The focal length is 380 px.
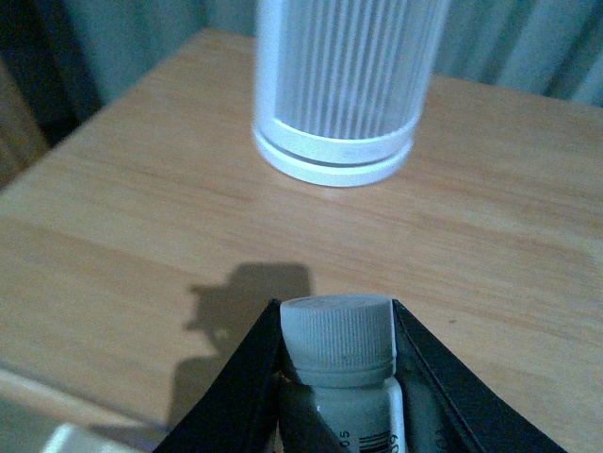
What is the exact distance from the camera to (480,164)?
1.065 feet

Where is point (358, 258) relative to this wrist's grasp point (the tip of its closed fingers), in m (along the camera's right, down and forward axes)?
(0.029, -0.005, 0.145)

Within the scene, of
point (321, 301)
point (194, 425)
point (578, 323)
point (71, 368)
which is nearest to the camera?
point (194, 425)

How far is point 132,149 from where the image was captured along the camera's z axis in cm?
29.7

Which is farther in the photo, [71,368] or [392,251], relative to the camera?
[392,251]

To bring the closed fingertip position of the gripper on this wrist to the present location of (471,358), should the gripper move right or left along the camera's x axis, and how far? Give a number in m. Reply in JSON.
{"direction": "right", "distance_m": 0.085}

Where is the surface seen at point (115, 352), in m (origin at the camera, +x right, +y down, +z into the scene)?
(-0.095, 0.062, 0.190)

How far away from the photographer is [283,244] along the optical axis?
0.811ft

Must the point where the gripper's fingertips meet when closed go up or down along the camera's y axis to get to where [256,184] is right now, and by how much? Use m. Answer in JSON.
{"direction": "up", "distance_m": 0.057}

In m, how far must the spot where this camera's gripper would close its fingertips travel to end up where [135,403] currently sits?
0.130

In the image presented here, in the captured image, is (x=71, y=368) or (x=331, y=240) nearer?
(x=71, y=368)

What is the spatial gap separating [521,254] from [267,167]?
0.196m

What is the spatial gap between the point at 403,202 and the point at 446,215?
0.033m

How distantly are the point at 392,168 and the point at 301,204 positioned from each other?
8.0 centimetres

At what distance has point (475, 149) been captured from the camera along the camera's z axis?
339 millimetres

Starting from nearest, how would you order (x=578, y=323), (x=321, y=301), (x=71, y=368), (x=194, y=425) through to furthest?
1. (x=194, y=425)
2. (x=321, y=301)
3. (x=71, y=368)
4. (x=578, y=323)

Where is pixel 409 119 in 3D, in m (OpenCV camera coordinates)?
(0.082, -0.085, 0.285)

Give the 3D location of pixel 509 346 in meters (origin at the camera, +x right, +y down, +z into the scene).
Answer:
(0.118, 0.066, 0.212)

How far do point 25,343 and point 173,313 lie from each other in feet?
0.239

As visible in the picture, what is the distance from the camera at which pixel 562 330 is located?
0.223m

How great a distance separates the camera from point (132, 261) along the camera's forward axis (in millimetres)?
227

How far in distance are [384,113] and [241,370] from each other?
23.4cm

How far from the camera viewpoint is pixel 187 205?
0.860 feet

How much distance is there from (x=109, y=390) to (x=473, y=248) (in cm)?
23.5

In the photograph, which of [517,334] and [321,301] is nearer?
[321,301]

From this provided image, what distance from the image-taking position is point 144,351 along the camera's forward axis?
192 millimetres

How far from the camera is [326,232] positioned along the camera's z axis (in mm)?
257
